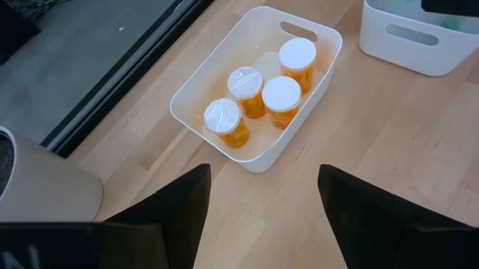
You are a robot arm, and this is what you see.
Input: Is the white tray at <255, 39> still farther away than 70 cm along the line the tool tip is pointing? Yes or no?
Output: No.
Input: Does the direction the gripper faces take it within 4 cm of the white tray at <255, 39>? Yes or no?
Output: No.
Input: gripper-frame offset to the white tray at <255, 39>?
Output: 1.0 cm right, then 6.9 cm up, then 30.1 cm forward.
